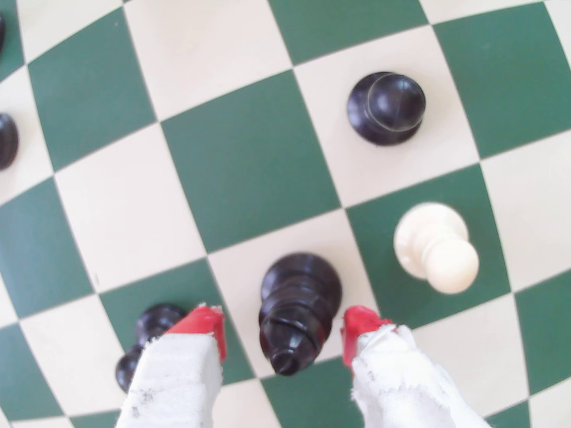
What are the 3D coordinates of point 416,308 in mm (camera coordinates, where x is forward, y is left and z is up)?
(122, -34, -25)

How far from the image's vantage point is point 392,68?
11.4 cm

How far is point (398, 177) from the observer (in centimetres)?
11.8

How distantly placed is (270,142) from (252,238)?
0.03 m

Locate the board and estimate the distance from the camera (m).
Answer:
[249, 164], 0.121 m

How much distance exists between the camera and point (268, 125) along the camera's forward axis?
0.12 m

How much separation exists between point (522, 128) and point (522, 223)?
0.03 meters

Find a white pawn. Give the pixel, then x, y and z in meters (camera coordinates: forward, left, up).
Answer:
(435, 246), at (0.094, -0.030, -0.006)

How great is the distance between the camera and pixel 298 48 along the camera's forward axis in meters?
0.12

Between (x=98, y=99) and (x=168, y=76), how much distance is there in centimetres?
2.2

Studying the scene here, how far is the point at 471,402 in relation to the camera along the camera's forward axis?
4.90 inches

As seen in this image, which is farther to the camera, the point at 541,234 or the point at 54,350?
the point at 54,350

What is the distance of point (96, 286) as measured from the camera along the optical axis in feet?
0.43

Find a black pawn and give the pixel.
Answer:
[156,325]

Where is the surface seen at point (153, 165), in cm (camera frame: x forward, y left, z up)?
(12.4, 3.5, 1.3)

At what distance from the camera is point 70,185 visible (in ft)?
0.42

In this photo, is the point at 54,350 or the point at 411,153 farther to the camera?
the point at 54,350

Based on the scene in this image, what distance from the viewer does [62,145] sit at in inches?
4.96
